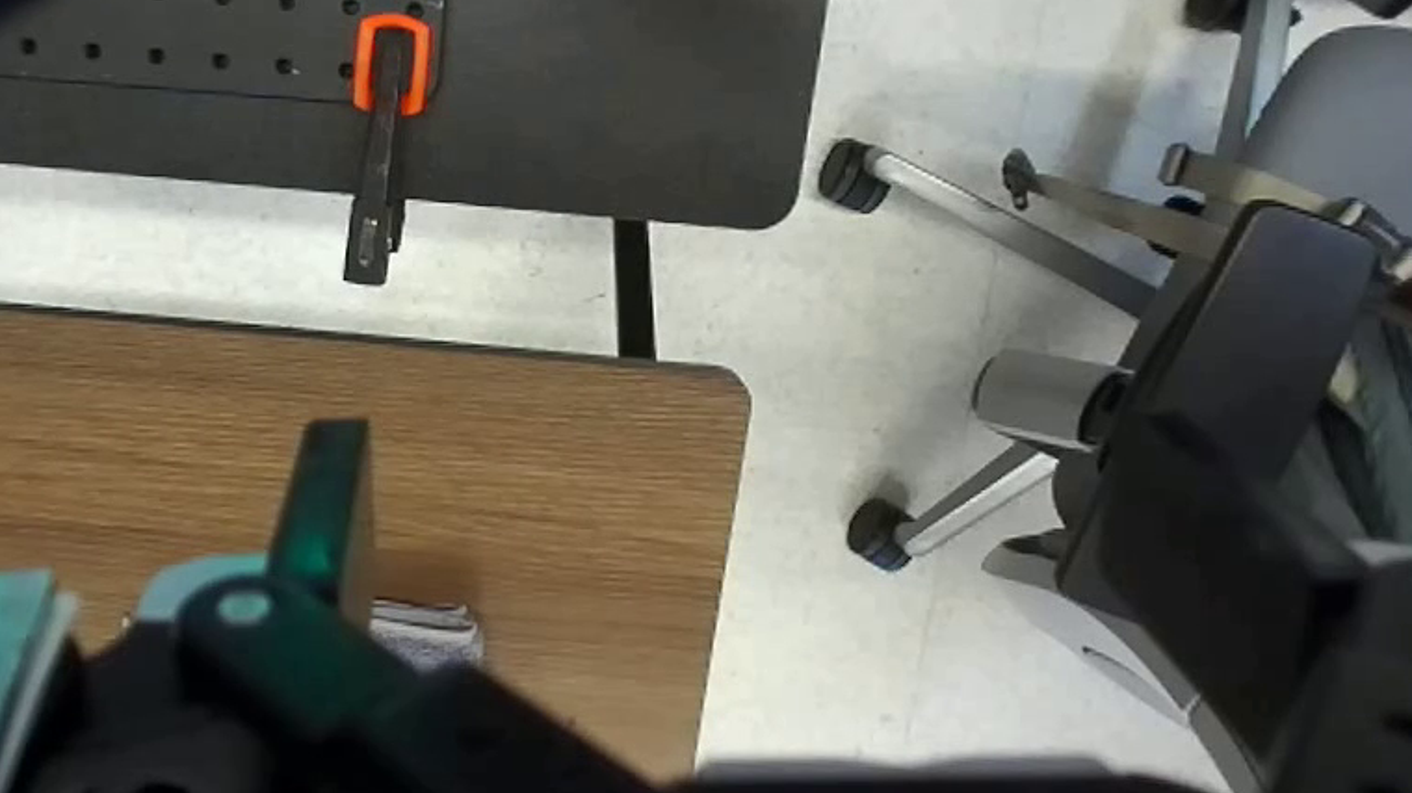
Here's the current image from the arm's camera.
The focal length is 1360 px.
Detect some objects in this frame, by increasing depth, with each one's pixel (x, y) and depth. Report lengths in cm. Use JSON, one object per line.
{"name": "orange black clamp", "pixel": [392, 62], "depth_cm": 60.8}
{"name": "black rectangular beam", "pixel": [634, 277], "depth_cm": 105.8}

